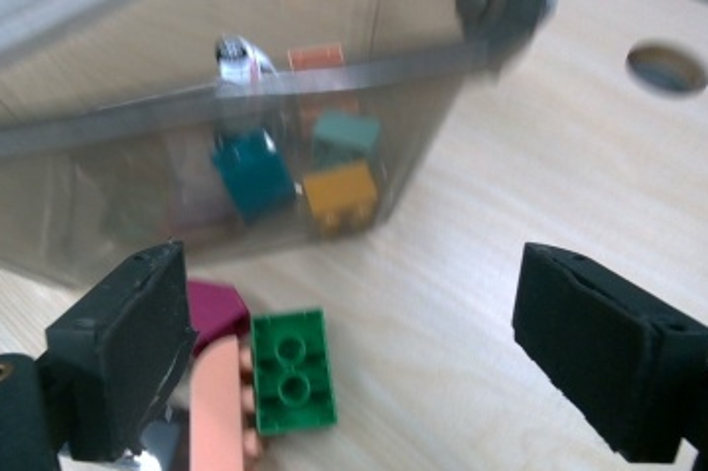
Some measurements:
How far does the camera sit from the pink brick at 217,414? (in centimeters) 16.3
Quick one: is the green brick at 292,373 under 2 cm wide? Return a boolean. false
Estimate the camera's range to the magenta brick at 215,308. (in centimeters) 18.2
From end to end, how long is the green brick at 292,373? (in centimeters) 4.7
